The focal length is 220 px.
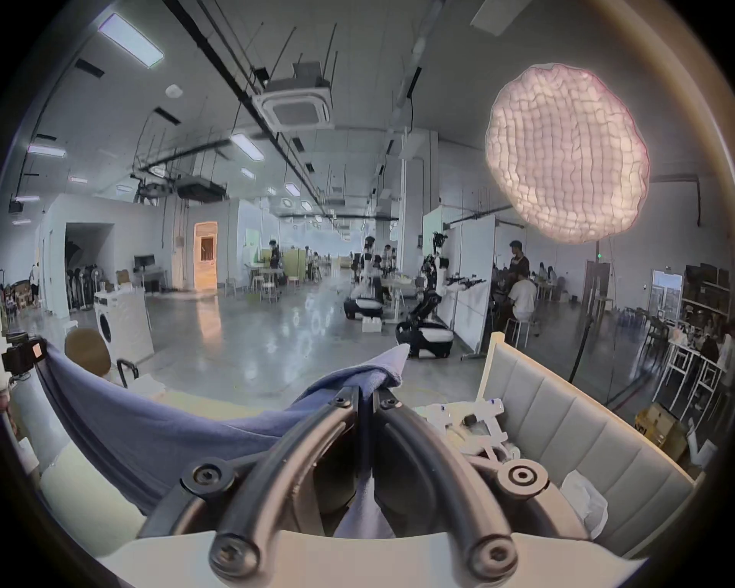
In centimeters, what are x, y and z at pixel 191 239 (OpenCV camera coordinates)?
(-585.1, -184.2, 554.1)

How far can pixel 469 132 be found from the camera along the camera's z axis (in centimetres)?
458.2

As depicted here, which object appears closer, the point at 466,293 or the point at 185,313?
the point at 466,293

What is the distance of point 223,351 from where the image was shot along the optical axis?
242.4 cm

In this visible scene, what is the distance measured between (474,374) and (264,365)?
2.380 m

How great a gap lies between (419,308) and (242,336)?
263.6 centimetres

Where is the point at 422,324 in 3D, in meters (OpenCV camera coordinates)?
(0.690, 0.384, 2.679)

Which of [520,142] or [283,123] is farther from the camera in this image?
[283,123]

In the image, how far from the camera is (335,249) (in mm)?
7059

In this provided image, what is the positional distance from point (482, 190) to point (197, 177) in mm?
8828

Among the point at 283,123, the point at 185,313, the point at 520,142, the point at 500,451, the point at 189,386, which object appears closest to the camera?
the point at 500,451

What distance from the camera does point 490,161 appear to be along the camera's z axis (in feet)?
2.917

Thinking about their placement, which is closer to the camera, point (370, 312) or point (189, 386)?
point (189, 386)

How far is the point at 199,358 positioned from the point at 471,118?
24.234ft

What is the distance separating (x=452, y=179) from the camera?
6.055 meters

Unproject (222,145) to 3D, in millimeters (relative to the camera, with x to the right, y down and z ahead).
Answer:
(-3128, -3229, 3282)

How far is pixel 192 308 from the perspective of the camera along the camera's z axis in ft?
13.186

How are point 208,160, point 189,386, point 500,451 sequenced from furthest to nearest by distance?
1. point 208,160
2. point 189,386
3. point 500,451

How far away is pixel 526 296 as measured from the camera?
260.0 centimetres

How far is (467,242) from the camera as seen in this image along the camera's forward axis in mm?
2887

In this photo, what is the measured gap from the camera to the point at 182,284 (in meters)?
5.561

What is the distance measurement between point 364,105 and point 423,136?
2217 millimetres

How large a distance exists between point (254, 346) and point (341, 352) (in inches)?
48.12
